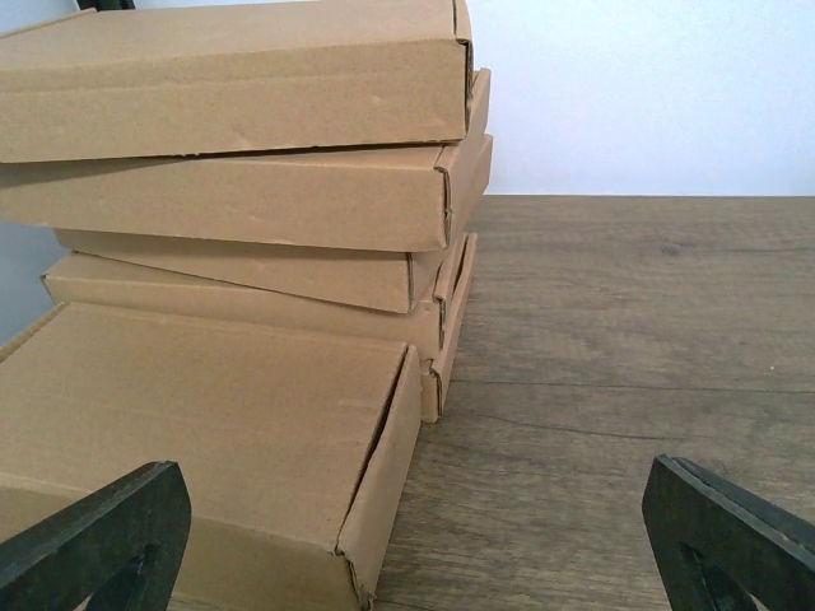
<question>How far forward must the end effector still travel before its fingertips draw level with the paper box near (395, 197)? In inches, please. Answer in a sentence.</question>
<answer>Moving straight along its axis, the tool tip reaches the level of the paper box near (395, 197) after 3.8 inches.</answer>
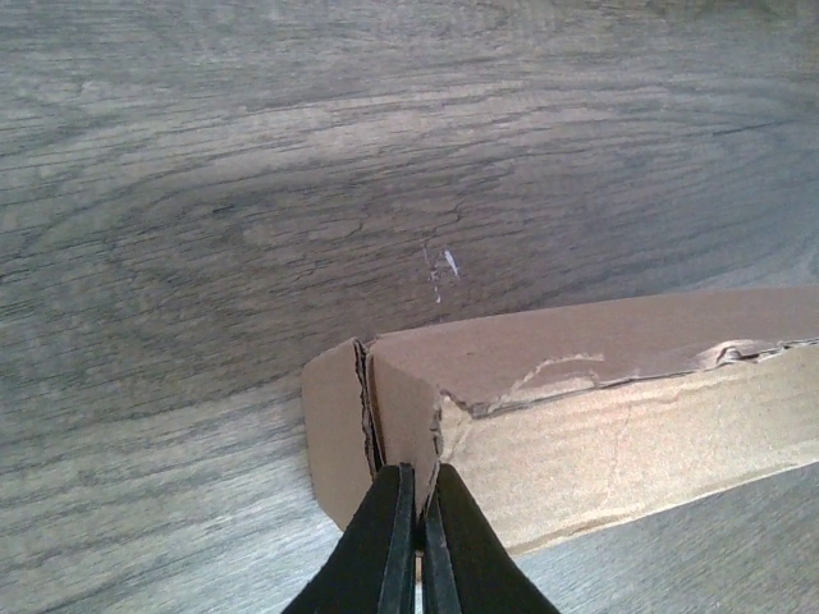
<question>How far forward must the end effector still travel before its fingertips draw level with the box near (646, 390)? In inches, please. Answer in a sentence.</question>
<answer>Moving straight along its axis, the tool tip reaches the level of the box after 1.3 inches.</answer>
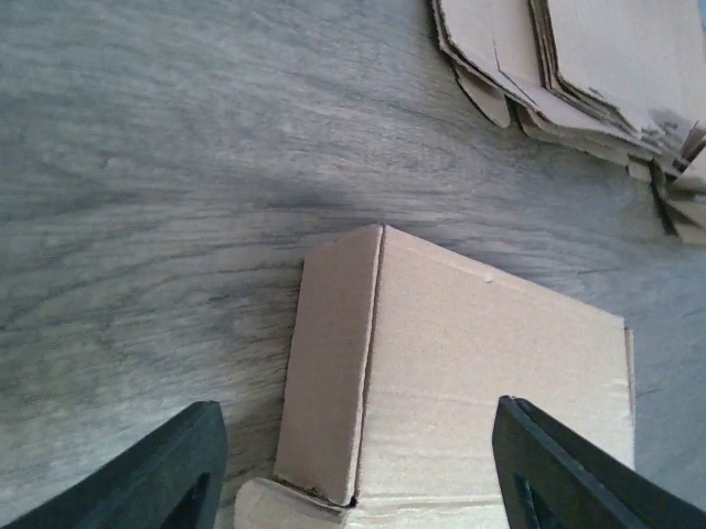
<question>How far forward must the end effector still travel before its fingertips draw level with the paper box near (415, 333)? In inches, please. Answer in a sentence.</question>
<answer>Moving straight along its axis, the tool tip reaches the level of the paper box near (415, 333) after 2.2 inches.</answer>
